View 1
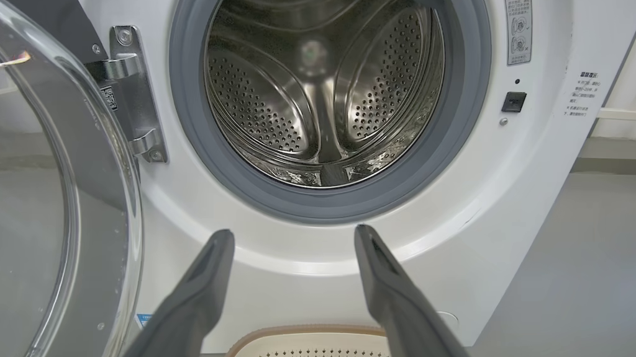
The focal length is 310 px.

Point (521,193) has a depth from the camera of 0.396 m.
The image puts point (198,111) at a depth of 0.332 m.
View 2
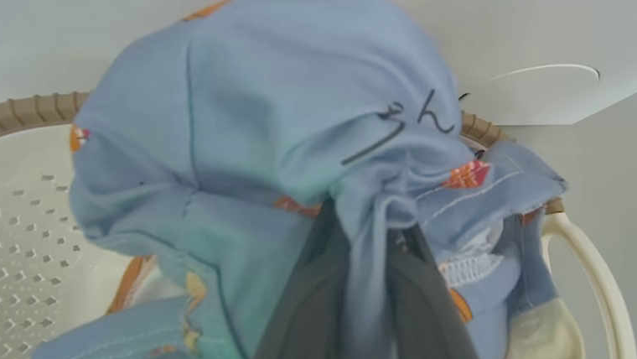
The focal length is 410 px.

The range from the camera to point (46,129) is 0.195 m.
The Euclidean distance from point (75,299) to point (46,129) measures 0.135 m.
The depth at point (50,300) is 0.276 m.
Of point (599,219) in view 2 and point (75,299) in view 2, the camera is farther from point (599,219) in view 2.
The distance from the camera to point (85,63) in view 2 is 0.215 m.
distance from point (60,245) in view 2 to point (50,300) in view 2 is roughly 0.034 m
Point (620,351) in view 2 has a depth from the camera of 0.165 m.
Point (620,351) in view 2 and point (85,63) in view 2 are 0.280 m apart.
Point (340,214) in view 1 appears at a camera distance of 0.414 m.
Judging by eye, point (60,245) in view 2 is 0.272 m from the camera.
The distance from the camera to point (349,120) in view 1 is 0.733 m.
